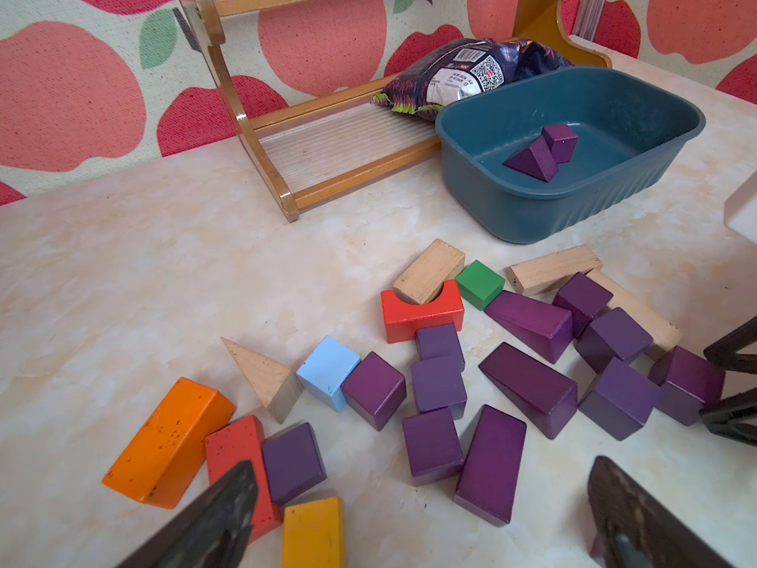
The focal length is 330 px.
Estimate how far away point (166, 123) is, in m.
0.43
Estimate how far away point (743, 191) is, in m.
0.14
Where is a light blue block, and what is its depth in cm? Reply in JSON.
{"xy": [331, 361], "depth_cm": 21.0}
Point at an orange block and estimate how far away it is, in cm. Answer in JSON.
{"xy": [152, 473], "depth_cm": 17.5}
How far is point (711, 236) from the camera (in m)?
0.31
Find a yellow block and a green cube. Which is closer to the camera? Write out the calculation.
Yellow block: at (314, 530), depth ~ 16.9 cm
Green cube: at (481, 284), depth ~ 26.3 cm
Comparison: 16.9 < 26.3
Answer: yellow block
